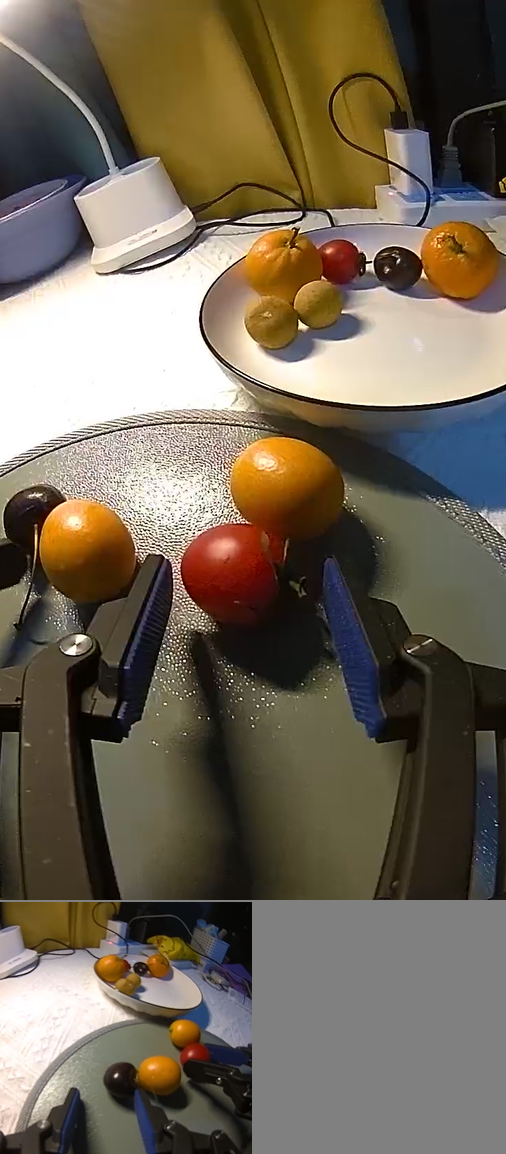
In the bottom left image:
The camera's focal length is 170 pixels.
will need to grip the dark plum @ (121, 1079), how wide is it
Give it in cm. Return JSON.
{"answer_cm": 2.4}
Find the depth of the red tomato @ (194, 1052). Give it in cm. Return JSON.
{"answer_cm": 14.7}
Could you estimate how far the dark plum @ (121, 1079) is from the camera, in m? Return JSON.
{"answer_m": 0.121}
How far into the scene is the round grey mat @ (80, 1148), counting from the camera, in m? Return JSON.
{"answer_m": 0.107}
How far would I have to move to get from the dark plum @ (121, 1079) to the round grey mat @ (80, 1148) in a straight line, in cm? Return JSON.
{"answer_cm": 6.1}
